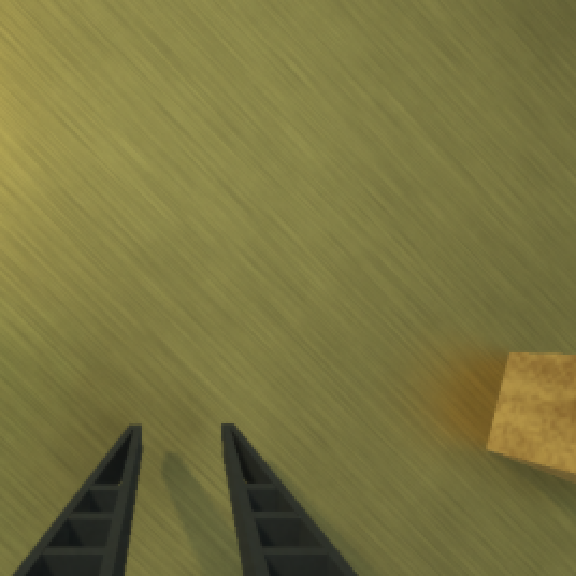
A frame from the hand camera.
| estimated depth of the point at 26,344 (inches) | 4.7 |
| the point at 69,114 z distance from camera (inches) | 5.1 |
| the point at 284,344 range from camera (inches) | 5.9 |
| depth reading for the point at 445,289 (inches) | 6.9 |
| the point at 329,357 vs the point at 538,166 farther | point at 538,166 |
| the point at 574,319 camera range (inches) | 7.6 |
| range the point at 538,166 to the point at 69,114 (inches) | 6.2 |
| the point at 574,319 to the point at 26,344 straight line (inches) | 7.0 |
